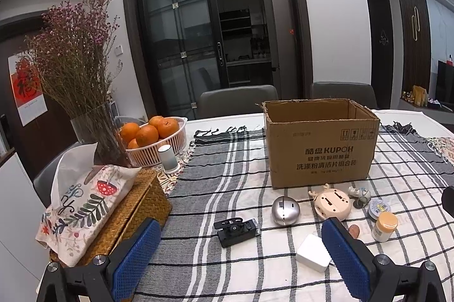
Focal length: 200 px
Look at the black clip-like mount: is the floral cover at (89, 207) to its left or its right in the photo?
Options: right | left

left

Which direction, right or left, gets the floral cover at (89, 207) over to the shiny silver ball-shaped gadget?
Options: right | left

right

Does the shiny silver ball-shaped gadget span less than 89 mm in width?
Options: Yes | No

Yes

